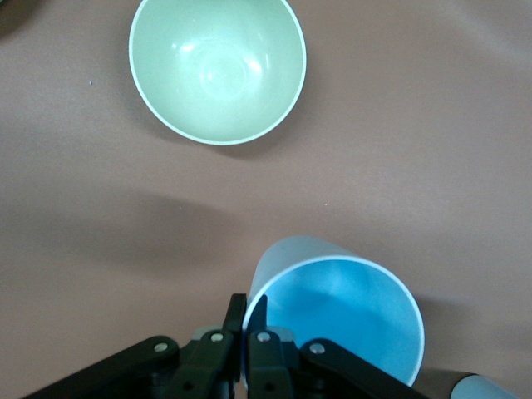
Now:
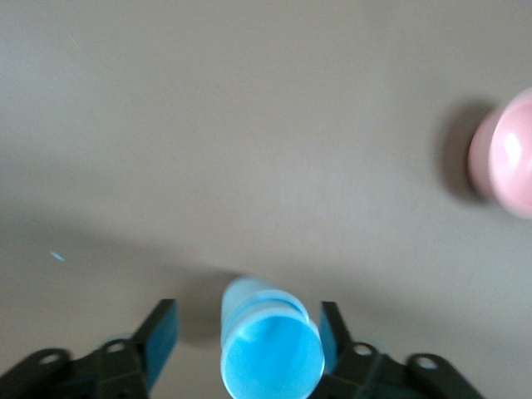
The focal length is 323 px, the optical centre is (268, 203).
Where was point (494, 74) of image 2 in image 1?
out of view
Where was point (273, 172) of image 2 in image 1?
[486, 281]
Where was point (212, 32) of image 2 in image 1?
[432, 168]
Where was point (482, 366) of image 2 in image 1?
out of view
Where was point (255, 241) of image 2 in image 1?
[473, 342]
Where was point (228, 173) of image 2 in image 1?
[449, 288]
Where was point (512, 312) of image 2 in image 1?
out of view
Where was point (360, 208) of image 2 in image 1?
out of view
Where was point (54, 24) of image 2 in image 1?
[308, 191]
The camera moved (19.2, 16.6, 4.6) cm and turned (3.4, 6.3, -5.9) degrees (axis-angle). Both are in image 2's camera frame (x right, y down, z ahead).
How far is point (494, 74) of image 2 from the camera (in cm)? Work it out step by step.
In image 1: out of view, so can't triangulate
Estimated depth ≈ 39.7 cm
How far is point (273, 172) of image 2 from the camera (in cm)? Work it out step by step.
In image 1: (486, 281)
Lens distortion: small
Without the rotation = (486, 281) rotated by (-3.4, -6.3, 5.9) degrees = (432, 315)
Disparity in x = 432 - 273 = 159 px
Pixels from centre = 432 - 268 = 164 px
Depth = (focal length × move right - pixels from centre × move ahead) / disparity = (323 × 19.2 - 164 × 4.6) / 159 = (6201.6 - 754.4) / 159 = 5447.2 / 159 = 34.3 cm
